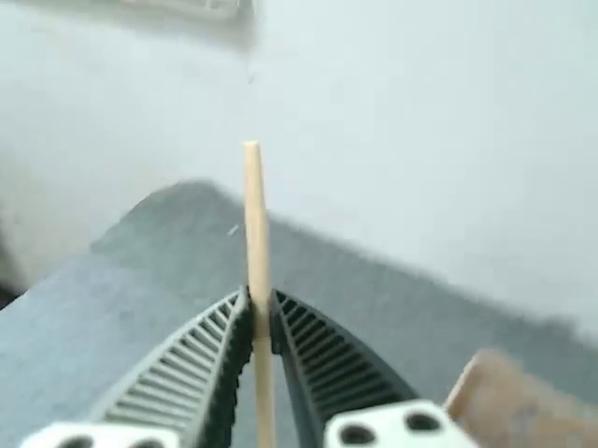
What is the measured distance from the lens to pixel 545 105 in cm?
34.8

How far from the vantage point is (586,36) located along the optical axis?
0.308 m

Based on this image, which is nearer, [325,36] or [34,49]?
[325,36]

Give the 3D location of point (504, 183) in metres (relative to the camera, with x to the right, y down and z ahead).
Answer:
(0.204, -0.035, 0.406)

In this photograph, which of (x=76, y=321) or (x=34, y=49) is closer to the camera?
(x=76, y=321)

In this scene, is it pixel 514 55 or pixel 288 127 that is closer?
pixel 514 55

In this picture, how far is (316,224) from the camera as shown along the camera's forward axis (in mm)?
545

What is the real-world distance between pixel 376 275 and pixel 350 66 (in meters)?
0.220

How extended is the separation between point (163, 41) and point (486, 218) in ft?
1.341

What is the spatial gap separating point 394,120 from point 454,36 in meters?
0.092

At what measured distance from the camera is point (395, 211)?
1.582 ft

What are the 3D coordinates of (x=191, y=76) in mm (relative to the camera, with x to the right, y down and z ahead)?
(-116, -170, 504)

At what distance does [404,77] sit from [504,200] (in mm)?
155

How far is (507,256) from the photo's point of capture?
0.451 m

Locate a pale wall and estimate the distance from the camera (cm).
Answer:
(420, 112), 40.1 cm

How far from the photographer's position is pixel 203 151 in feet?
1.838

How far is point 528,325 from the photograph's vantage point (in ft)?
1.481

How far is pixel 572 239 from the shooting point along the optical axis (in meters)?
0.408

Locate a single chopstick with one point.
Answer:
[252,205]
